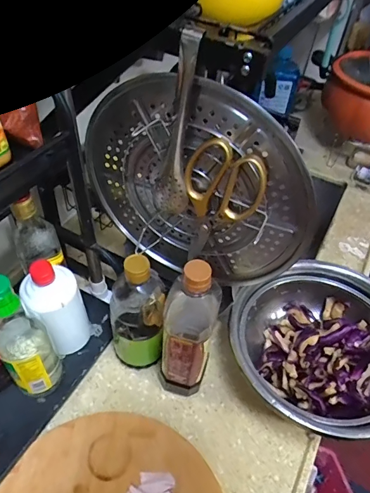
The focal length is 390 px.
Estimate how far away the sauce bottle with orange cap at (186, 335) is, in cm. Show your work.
Edge pixels: (202, 259), (171, 392)
Actual span ≈ 19.1 cm
Span in the image = √((202 - 171)² + (392 - 259)²) = 137 px
Distance = focal length × actual span / span in the image = 390 × 19.1 / 137 = 54.4 cm
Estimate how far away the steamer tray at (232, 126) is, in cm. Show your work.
Edge pixels: (88, 178), (311, 178)
Actual span ≈ 28.4 cm
Span in the image = 311 - 88 = 223 px
Distance = focal length × actual span / span in the image = 390 × 28.4 / 223 = 49.7 cm
